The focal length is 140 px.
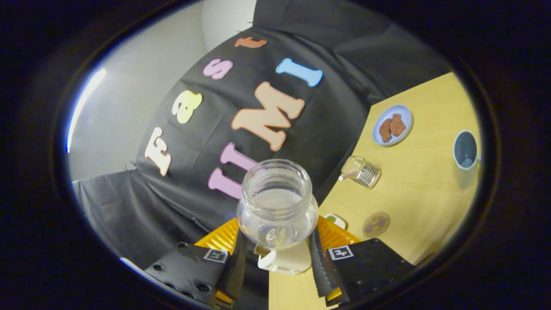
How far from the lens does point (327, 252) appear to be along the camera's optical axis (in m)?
0.067

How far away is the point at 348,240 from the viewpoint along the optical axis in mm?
82

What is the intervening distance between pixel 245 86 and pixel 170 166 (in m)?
0.754

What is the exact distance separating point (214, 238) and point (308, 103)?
2.797ft

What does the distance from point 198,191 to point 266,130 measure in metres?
0.577

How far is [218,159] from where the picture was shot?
0.748 meters

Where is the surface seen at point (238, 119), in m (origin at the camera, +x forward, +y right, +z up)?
(0.749, -0.228, 0.262)

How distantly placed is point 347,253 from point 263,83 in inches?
36.84

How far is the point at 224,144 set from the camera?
0.748m

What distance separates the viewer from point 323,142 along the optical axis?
76.8cm

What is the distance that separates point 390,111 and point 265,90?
69.7 cm

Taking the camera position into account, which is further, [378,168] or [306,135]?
[306,135]

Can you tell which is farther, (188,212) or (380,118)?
(188,212)

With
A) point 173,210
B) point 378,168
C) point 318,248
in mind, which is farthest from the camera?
point 173,210

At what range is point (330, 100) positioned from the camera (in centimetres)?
76.3

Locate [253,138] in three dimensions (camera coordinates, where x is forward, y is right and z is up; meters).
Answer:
(0.759, -0.141, 0.135)

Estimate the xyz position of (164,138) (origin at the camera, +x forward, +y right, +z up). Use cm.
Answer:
(71.9, -78.4, 16.8)

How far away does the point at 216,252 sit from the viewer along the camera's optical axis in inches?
2.54

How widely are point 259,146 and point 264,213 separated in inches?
27.41

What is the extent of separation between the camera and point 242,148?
0.756m

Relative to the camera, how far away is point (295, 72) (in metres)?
0.760

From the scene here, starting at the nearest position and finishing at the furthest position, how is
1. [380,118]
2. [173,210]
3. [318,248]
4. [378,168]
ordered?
[318,248]
[378,168]
[380,118]
[173,210]

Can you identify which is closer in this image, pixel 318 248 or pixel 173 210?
pixel 318 248
